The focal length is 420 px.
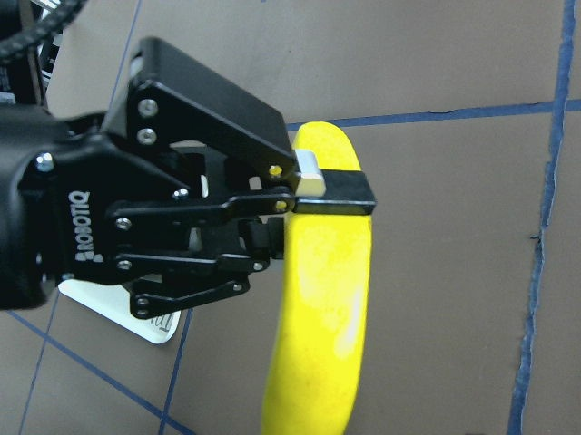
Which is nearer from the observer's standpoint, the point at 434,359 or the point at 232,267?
the point at 232,267

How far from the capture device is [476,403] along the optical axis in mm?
333

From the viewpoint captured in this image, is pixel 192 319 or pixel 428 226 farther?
pixel 192 319

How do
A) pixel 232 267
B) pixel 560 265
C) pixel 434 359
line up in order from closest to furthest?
pixel 232 267 < pixel 560 265 < pixel 434 359

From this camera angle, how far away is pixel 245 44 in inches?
24.85

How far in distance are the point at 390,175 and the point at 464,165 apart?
2.84 inches

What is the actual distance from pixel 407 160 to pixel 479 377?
0.677 feet

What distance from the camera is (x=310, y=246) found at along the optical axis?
16.6 cm

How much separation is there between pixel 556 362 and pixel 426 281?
4.51 inches

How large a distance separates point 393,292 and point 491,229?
4.08 inches

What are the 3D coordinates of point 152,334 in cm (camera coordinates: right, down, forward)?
(-19.9, 17.0, 59.8)

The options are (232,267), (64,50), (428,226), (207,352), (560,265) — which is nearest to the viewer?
(232,267)

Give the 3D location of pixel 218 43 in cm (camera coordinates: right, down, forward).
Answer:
(-11.8, -27.8, 67.7)

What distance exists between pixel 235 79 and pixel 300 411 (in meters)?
0.553

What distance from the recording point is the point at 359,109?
1.545ft

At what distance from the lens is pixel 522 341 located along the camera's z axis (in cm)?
32.3

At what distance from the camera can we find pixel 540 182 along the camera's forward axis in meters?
0.341

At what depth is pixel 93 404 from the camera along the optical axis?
25.76 inches

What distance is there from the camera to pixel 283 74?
22.15 inches

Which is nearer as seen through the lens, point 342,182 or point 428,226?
point 342,182

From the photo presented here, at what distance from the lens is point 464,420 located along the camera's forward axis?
33.5cm

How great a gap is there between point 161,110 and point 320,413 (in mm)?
122

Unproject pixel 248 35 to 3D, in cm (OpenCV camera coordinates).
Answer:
(-6.5, -27.2, 63.2)
